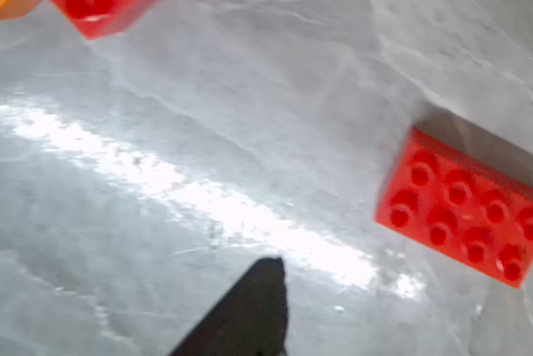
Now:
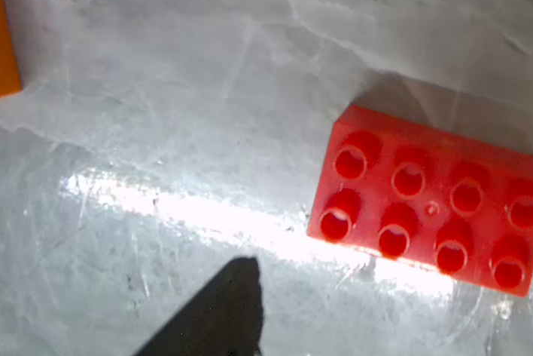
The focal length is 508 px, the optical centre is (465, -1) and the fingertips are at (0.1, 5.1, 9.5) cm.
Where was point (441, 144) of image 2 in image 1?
[479, 171]
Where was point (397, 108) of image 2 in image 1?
[444, 137]
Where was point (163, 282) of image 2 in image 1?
[240, 235]
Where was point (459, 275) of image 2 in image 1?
[478, 266]
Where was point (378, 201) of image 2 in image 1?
[430, 204]
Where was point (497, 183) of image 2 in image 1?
[516, 207]
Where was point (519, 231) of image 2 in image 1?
[525, 242]
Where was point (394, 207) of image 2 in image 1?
[441, 210]
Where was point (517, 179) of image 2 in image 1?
[529, 206]
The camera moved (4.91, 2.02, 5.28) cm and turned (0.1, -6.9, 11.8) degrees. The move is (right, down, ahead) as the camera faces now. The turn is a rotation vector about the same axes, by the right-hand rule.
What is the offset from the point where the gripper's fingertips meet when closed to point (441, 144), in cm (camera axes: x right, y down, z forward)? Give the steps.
Same point in image 1: (479, 171)
Lens distortion: small
Corrected for the turn = (479, 171) rotated by (-0.1, 6.9, -11.8) degrees = (576, 162)
Shift in x = 576 - 441 = 135 px
Pixels from centre = 576 - 465 = 111 px
Depth = (focal length * move right - pixels from centre * move ahead) / shift = (508 * 4.91 - 111 * 5.28) / 135 = (2494.28 - 586.08) / 135 = 1908.2 / 135 = 14.1 cm
Right of the camera ~ -0.7 cm
Down from the camera ~ 3.7 cm
Offset = (right, down, depth) - fingertips = (-0.7, 3.7, 14.1) - (0.1, 5.1, 9.5) = (-0.8, -1.4, 4.6) cm
Would closing now pinch that exact spot? no
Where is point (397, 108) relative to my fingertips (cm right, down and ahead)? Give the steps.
Same point in image 1: (444, 137)
Lens distortion: small
Corrected for the turn = (444, 137) rotated by (-0.1, 6.9, -11.8) degrees = (534, 134)
Shift in x = 534 - 397 = 137 px
Pixels from centre = 534 - 465 = 69 px
Depth = (focal length * move right - pixels from centre * move ahead) / shift = (508 * 4.91 - 69 * 5.28) / 137 = (2494.28 - 364.32) / 137 = 2129.96 / 137 = 15.5 cm
Right of the camera ~ -2.1 cm
Down from the camera ~ 3.1 cm
Offset = (right, down, depth) - fingertips = (-2.1, 3.1, 15.5) - (0.1, 5.1, 9.5) = (-2.2, -2.0, 6.0) cm
Would closing now pinch that exact spot? no
